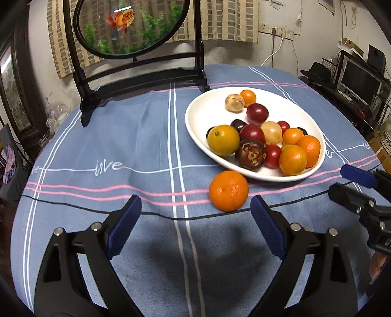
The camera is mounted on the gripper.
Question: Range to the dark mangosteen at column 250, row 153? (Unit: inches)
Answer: around 6.9 in

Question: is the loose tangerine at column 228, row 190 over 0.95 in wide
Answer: yes

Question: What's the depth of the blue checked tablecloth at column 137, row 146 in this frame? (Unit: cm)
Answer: around 24.2 cm

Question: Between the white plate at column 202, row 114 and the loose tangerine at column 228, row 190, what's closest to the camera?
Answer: the loose tangerine

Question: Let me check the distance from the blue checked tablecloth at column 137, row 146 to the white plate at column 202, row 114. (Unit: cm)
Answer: around 13.1 cm

